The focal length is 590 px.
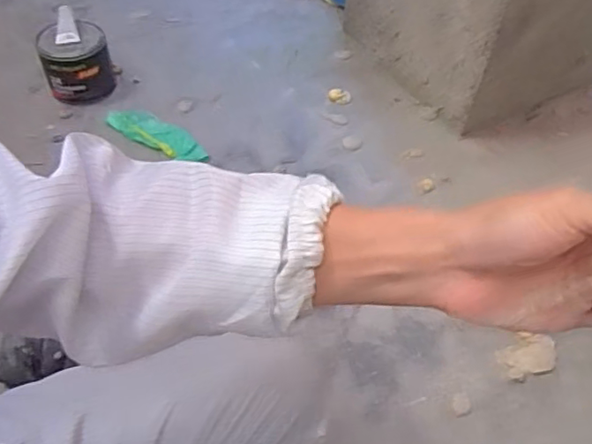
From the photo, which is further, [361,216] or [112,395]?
[112,395]

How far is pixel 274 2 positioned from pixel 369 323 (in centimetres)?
106.9

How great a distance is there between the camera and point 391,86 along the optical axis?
148.6 centimetres

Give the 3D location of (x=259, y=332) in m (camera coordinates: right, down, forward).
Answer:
(-0.023, 0.069, 0.365)

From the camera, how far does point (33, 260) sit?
0.335 meters

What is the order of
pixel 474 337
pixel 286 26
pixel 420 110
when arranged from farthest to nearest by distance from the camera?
pixel 286 26 → pixel 420 110 → pixel 474 337

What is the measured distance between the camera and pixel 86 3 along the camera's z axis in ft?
5.310

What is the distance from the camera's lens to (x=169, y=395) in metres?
0.598

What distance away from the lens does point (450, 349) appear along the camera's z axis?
1.021m

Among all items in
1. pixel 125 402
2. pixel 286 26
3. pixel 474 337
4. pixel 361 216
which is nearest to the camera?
pixel 361 216

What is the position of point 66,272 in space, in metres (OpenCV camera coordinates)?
(-0.135, 0.030, 0.345)

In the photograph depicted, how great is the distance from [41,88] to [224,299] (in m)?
1.265

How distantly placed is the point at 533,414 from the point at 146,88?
111.2 cm

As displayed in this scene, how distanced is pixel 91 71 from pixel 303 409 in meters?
1.010

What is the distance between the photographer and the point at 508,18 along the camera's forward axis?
1166 millimetres

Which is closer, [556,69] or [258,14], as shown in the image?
[556,69]

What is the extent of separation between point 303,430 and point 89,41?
40.85 inches

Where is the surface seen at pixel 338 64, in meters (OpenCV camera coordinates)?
(0.112, -0.415, 1.551)

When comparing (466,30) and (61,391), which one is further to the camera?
(466,30)

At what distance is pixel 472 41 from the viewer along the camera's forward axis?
1.234m

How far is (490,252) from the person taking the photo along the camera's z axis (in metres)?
0.310

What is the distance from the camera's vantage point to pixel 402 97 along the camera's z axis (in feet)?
4.773

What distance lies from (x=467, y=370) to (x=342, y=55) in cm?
91.3
